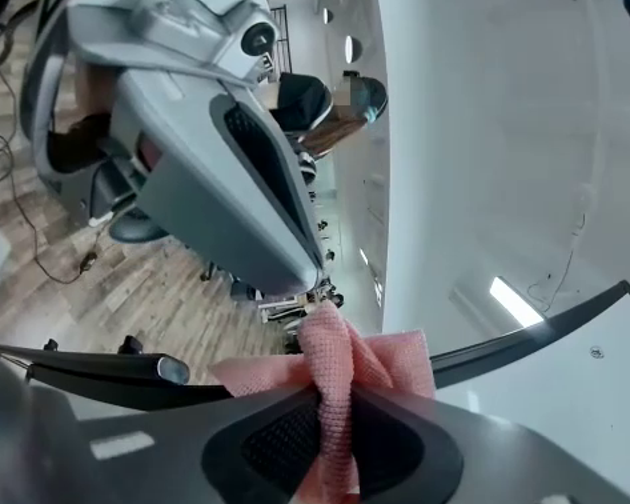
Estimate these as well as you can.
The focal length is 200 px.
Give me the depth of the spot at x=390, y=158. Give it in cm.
208.7 cm, roughly.
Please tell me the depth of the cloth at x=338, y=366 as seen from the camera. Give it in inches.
The depth is 3.5 in.
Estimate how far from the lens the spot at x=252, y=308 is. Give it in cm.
The spot at x=252, y=308 sits about 302.1 cm away.
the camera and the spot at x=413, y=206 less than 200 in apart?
Yes.
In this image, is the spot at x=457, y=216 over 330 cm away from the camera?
No.
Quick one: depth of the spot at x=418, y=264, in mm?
Somewhere near 2760 mm.
